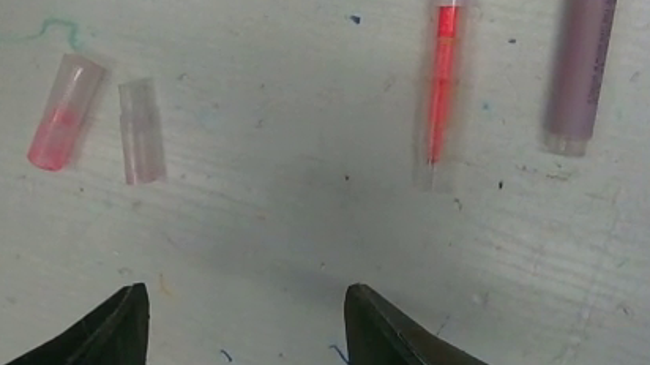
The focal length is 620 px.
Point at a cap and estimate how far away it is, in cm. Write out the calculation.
Pixel: (78, 76)
Endpoints: (45, 168), (86, 59)
Apparent span = sqrt((86 - 45)^2 + (168 - 59)^2) = 116 px
Real span: about 4.1 cm
Distance = focal length * real span / apparent span = 620 * 4.1 / 116 = 21.9 cm
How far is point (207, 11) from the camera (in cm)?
19.5
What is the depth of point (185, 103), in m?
0.20
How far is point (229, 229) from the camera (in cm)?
20.8
